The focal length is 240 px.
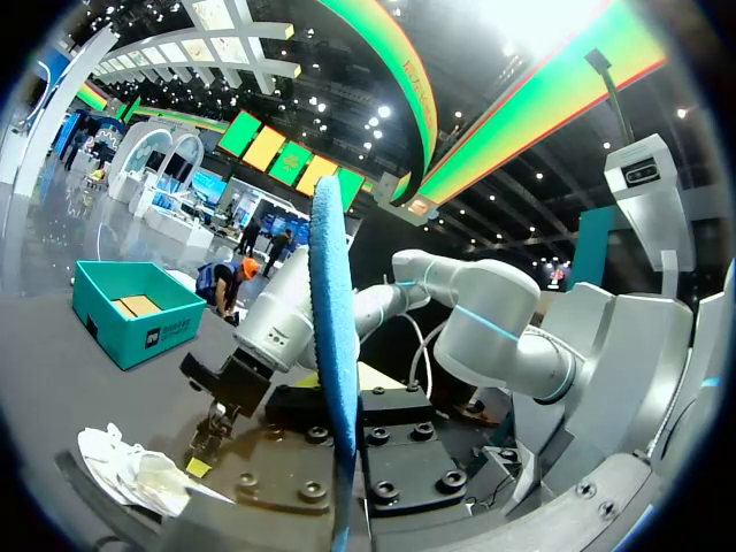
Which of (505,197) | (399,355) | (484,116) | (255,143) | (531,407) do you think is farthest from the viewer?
(255,143)

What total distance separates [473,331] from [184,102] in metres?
10.80

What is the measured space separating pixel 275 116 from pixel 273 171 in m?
2.06

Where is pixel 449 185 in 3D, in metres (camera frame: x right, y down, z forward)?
(2.424, -2.339, 5.874)

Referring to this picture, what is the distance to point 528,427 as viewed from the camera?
1.107ft

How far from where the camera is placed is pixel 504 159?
376.3cm

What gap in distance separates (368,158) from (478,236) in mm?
4596

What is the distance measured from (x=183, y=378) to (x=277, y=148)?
7708 mm

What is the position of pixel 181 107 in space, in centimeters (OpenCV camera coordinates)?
(-668.0, -628.6, 569.4)

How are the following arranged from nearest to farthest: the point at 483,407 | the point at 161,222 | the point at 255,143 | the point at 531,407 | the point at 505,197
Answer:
the point at 531,407 → the point at 483,407 → the point at 161,222 → the point at 505,197 → the point at 255,143

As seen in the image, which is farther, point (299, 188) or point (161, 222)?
point (299, 188)

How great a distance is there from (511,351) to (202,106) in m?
10.61

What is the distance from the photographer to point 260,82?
4.45 metres

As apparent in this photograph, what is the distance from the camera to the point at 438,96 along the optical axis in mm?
3957

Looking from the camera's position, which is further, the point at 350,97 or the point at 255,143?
the point at 255,143

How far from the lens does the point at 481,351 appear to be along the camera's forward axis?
29.4 cm

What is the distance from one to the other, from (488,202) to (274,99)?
733.8 centimetres

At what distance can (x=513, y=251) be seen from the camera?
7435mm

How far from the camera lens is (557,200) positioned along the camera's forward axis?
15.443ft

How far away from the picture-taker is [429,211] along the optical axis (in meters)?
7.26

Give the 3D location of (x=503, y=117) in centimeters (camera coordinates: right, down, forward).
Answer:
(240.3, -257.9, 287.8)

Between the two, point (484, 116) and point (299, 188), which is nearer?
point (484, 116)

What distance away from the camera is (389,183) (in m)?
7.26
